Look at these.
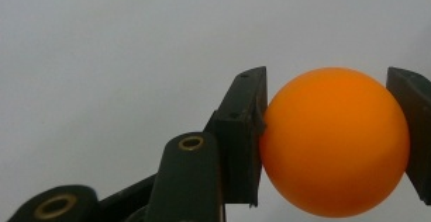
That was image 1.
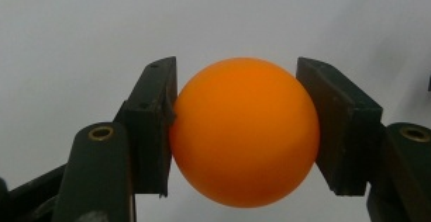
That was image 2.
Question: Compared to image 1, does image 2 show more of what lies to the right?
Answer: yes

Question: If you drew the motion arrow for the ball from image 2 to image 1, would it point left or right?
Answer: right

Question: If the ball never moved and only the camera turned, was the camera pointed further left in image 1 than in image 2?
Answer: yes

